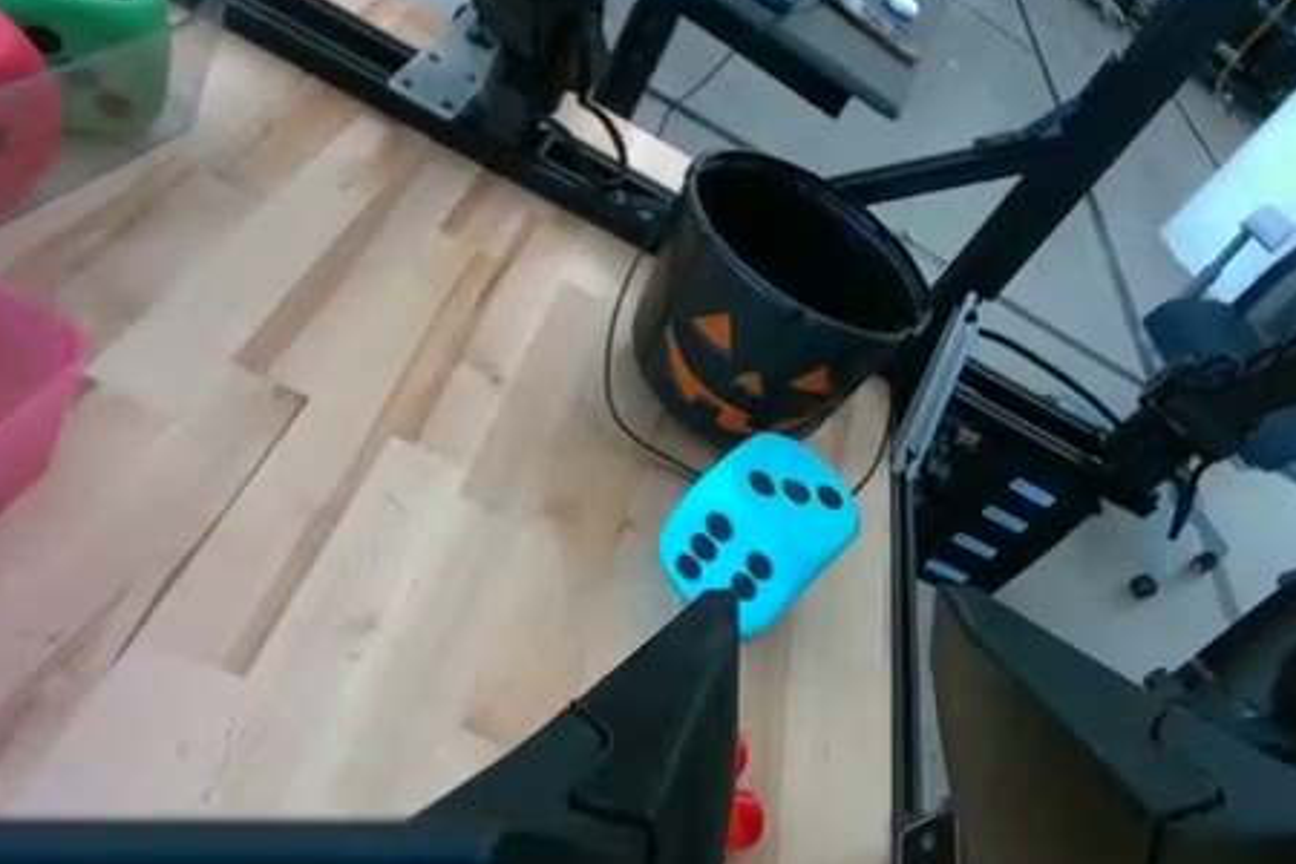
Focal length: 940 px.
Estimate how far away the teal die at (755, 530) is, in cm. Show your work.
True span ~ 10.4 cm
Endpoints: (692, 597), (821, 462)
Span in pixels = sqrt((821 - 692)**2 + (597 - 462)**2) = 187 px
Depth = focal length * true span / span in pixels = 940 * 10.4 / 187 = 52.3 cm
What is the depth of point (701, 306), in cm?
54.2
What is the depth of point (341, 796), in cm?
36.8
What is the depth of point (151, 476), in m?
0.41
